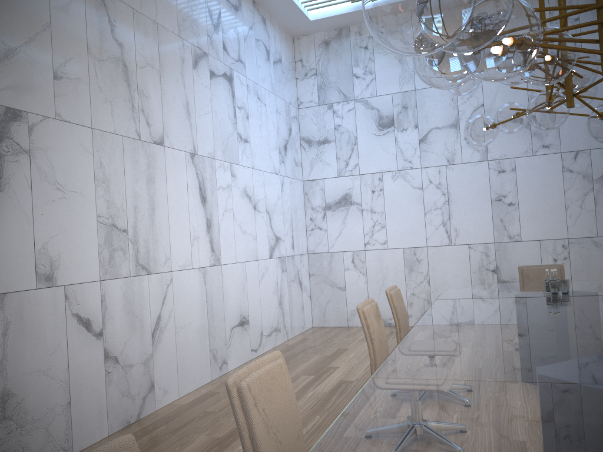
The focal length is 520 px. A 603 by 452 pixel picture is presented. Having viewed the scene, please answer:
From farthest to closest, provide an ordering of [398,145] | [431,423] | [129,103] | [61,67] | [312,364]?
[398,145]
[312,364]
[129,103]
[61,67]
[431,423]

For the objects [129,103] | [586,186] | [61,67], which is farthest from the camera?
[586,186]

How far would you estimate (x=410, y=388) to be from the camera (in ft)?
6.94

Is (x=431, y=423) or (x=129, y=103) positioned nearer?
(x=431, y=423)

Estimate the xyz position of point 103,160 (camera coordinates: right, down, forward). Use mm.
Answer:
(-1660, -550, 4374)

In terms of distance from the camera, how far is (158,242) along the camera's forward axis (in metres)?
5.00

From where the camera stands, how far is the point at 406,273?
8.34 metres

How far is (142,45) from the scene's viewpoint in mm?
4991

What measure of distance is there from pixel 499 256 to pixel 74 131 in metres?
6.19

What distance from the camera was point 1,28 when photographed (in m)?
3.54

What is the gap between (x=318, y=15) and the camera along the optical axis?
835cm

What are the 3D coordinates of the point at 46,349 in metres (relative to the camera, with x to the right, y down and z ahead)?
(-1.80, 0.87, 3.69)

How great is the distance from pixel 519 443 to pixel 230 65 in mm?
6059

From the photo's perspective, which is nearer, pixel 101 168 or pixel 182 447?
pixel 182 447

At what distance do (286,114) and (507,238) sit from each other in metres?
3.93

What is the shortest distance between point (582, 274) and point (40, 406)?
7.00m

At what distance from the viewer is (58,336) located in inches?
150

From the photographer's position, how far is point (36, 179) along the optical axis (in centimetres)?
371

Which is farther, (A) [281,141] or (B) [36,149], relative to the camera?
(A) [281,141]

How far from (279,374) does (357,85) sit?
7.20 metres

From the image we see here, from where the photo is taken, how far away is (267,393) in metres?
2.01

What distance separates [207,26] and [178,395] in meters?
4.19

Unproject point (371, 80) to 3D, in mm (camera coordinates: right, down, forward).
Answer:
(1152, -2387, 8552)
